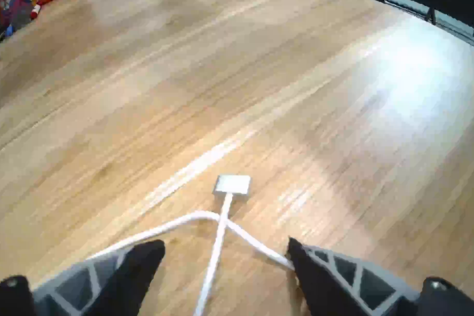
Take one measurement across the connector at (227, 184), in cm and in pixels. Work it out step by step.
Actual size ≈ 1.9 cm
Opposite edges: (215, 184), (249, 185)
Size in pixels = √((249 − 215)² + (185 − 184)²) = 34 px
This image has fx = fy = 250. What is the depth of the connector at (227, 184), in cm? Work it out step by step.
Depth = focal length × actual size ÷ size in pixels = 250 × 1.9 ÷ 34 = 14.0 cm
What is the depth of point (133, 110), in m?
0.20
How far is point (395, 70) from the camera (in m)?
0.18
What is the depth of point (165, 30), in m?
0.28
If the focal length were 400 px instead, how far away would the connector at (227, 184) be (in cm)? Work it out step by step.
Depth = focal length × actual size ÷ size in pixels = 400 × 1.9 ÷ 34 = 22.4 cm
